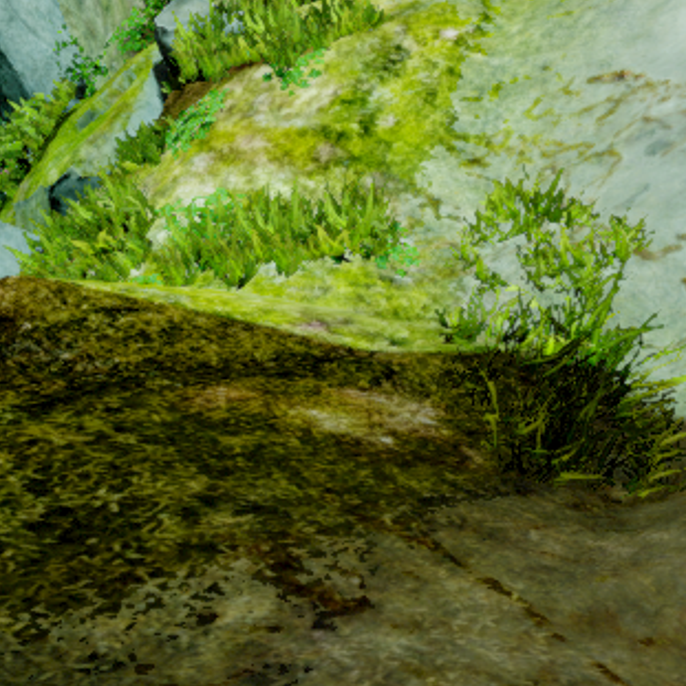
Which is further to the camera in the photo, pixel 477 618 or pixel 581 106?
pixel 581 106

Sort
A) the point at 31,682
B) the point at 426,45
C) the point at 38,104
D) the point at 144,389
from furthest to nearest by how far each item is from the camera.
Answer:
the point at 38,104, the point at 426,45, the point at 144,389, the point at 31,682

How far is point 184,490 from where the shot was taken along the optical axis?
1773 millimetres

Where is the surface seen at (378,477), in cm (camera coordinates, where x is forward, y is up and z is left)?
(226, -43, -9)

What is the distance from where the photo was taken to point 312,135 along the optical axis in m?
5.53

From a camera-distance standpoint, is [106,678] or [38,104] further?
[38,104]

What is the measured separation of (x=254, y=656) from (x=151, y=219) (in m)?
4.11

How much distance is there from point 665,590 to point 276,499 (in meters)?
1.00

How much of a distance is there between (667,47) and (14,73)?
323 inches

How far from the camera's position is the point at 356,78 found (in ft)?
19.3

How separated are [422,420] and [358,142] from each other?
3169mm

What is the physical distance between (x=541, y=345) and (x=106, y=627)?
7.57 feet

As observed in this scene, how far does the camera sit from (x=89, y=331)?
8.98 ft

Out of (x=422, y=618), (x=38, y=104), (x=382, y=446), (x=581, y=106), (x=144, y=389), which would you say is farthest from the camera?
(x=38, y=104)

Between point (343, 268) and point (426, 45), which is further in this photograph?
point (426, 45)

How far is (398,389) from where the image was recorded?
3.03m

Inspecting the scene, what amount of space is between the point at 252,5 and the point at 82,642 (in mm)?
6564

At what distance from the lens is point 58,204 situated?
6.92m

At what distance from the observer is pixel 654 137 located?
184 inches

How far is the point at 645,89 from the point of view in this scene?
16.3 feet

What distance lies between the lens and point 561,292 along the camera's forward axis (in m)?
4.13

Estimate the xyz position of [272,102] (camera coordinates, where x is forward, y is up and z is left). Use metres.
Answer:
(5.92, 1.95, 0.63)

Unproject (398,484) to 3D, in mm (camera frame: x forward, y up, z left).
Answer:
(2260, -450, -153)
